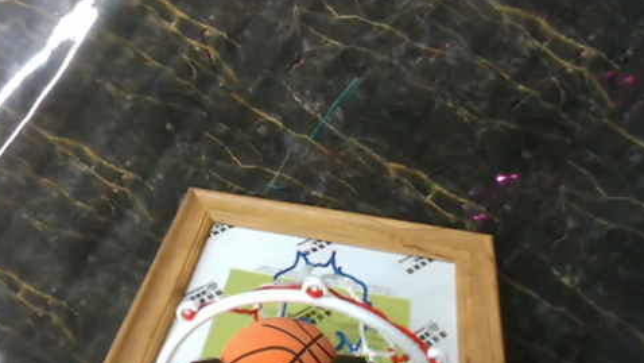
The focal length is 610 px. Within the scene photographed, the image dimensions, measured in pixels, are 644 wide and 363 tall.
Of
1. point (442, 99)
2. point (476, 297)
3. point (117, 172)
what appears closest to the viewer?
point (476, 297)

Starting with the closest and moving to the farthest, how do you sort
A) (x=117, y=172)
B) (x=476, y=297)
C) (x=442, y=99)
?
(x=476, y=297)
(x=442, y=99)
(x=117, y=172)

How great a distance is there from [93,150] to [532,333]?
0.411m

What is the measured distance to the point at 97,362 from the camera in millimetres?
562

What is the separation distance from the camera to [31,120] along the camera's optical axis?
0.530 metres

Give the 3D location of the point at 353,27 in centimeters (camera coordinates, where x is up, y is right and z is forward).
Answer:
(12.3, 2.5, 49.2)

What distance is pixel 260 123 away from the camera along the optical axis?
51.3 centimetres

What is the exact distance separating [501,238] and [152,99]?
316 mm

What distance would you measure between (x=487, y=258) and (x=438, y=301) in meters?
0.057

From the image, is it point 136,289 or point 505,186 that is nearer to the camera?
point 505,186

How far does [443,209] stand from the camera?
51.3 cm

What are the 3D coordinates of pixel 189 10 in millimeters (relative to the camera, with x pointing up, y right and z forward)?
(141, -109, 501)

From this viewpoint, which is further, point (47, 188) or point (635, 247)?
point (47, 188)

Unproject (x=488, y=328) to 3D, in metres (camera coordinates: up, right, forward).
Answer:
(-0.106, 0.120, 0.445)

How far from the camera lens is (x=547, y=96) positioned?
19.26 inches

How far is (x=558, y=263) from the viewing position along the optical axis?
512 mm

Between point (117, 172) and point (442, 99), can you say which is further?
point (117, 172)

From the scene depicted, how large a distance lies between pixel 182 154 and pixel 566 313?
351 mm

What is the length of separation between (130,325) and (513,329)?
0.318m

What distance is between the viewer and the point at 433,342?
1.432 feet

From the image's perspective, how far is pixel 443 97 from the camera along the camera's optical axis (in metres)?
0.496

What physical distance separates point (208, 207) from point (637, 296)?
361mm

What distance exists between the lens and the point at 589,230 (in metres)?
0.505
